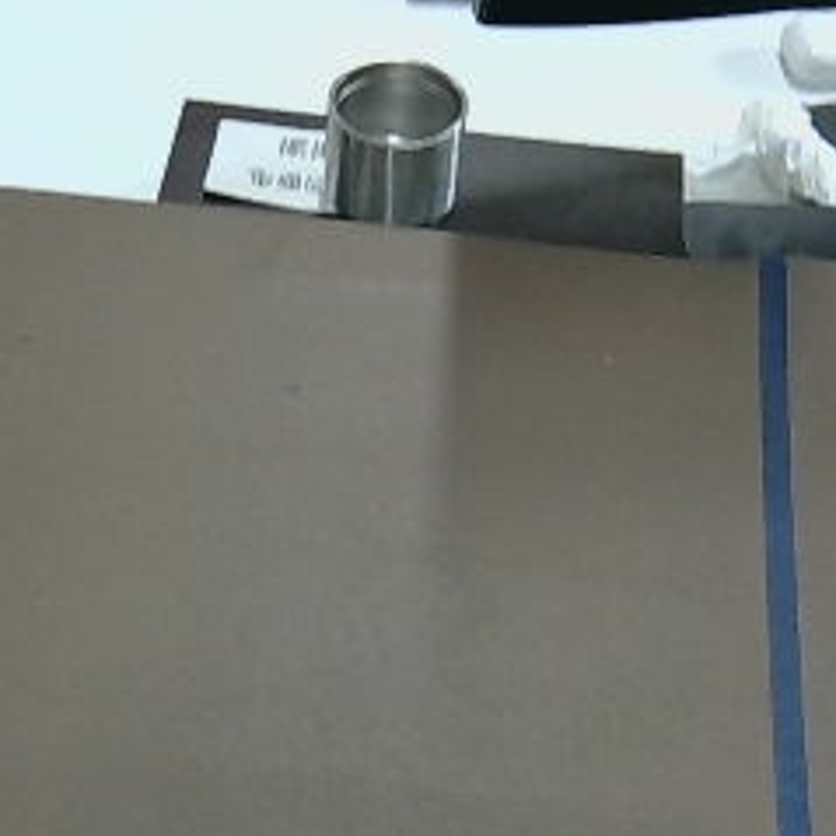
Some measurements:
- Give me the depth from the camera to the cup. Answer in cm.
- 66.0 cm
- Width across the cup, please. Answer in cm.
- 5.2 cm
